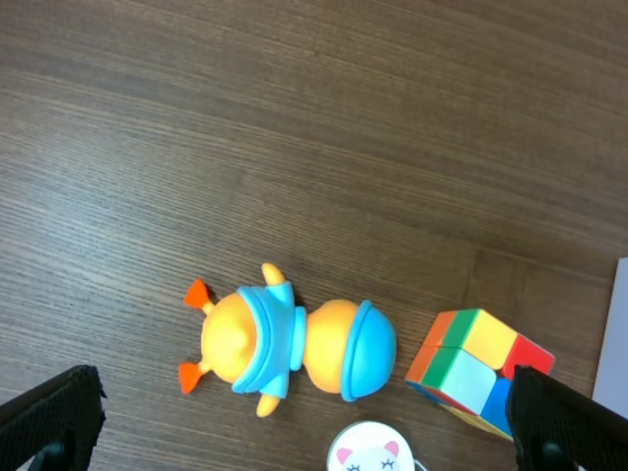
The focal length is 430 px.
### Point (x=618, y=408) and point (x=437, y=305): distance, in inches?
4.7

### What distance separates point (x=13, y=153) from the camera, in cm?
26.0

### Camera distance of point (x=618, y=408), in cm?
25.6

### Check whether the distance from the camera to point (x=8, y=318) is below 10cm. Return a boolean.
False

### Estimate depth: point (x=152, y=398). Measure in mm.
239

